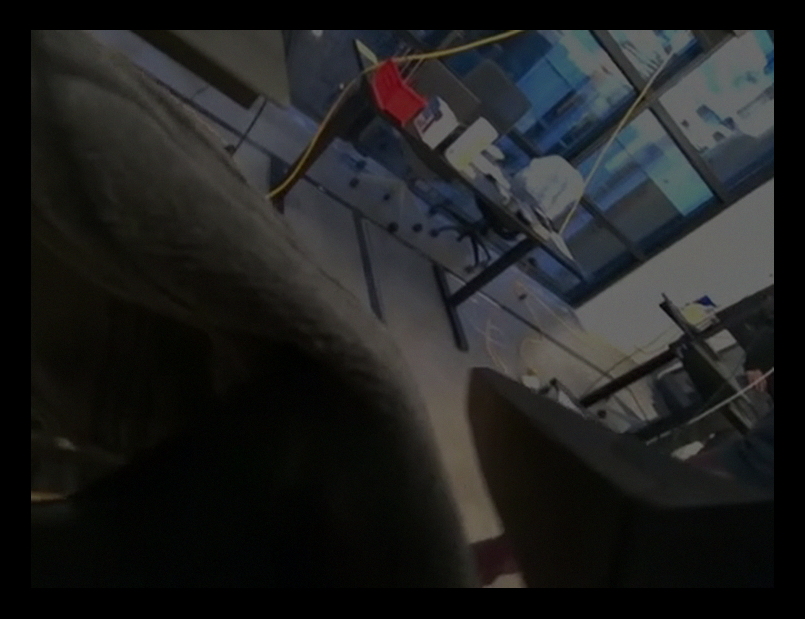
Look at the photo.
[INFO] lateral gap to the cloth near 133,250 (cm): left by 3.3
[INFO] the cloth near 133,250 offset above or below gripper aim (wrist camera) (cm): up by 4.0
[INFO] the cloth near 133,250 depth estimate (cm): 5.9
